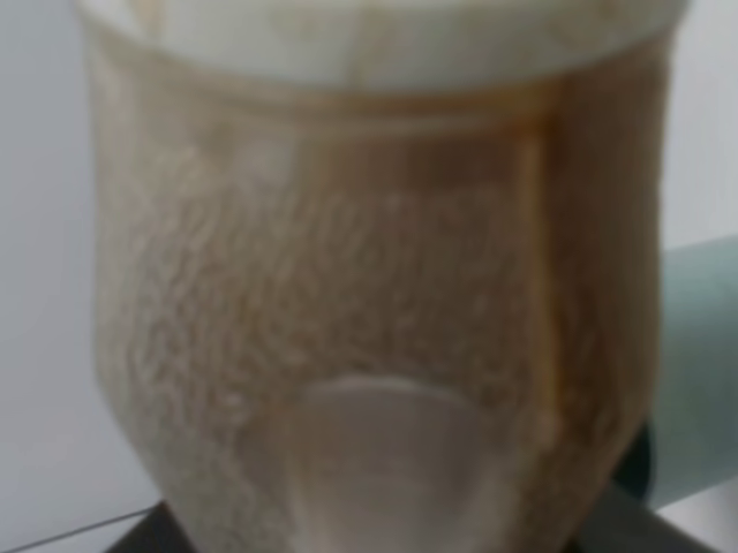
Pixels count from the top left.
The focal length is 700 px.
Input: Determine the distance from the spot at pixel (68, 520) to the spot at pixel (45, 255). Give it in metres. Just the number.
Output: 0.177
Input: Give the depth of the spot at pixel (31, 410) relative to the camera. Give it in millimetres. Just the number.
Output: 440
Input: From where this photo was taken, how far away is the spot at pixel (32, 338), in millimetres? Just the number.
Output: 425
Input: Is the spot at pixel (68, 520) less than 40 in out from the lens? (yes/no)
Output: yes
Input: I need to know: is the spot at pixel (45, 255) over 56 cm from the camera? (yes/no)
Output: no
